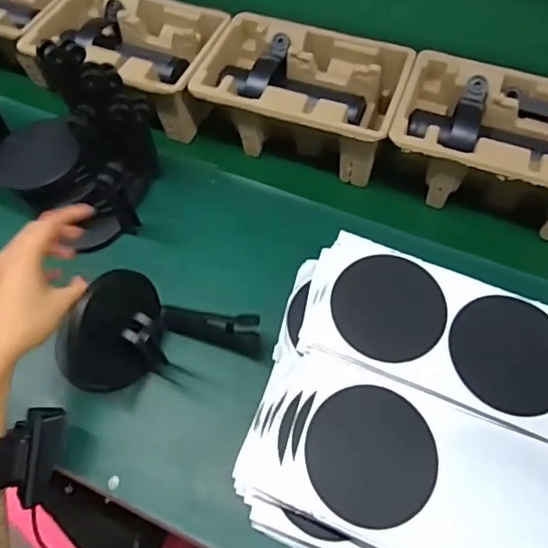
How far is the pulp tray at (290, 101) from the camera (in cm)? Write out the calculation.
Edge pixels: (197, 65), (392, 121)
Physical size ≈ 24.2 cm
Size in pixels = sqrt((392 - 197)^2 + (121 - 65)^2) = 203 px
Focal length ≈ 540 px
Distance from the camera = focal length * physical size / size in pixels = 540 * 24.2 / 203 = 64.4 cm
